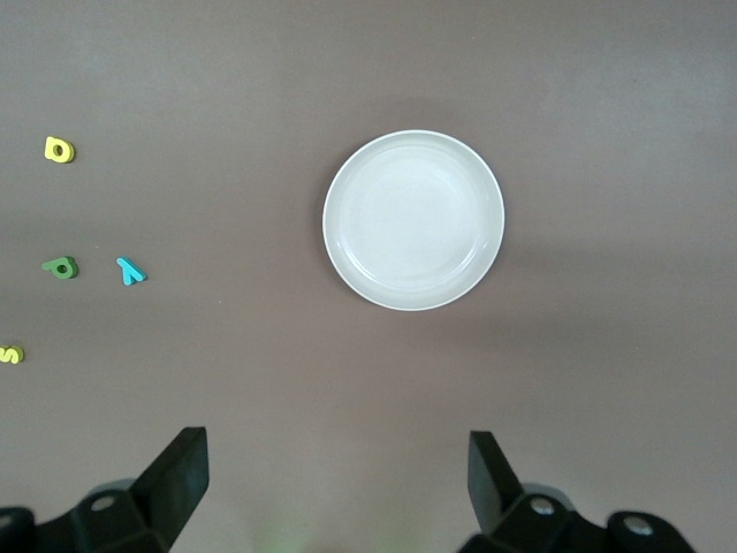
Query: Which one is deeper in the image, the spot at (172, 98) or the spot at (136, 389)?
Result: The spot at (136, 389)
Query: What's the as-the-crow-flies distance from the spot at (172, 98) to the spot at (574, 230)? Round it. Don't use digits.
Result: Forty-seven centimetres
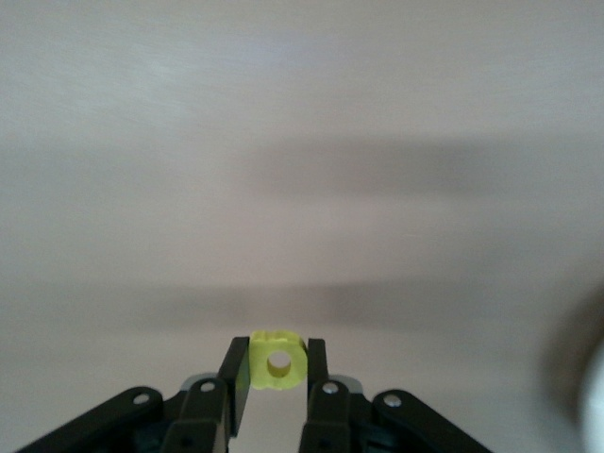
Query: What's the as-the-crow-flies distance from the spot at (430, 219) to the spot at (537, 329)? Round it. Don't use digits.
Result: Ten centimetres
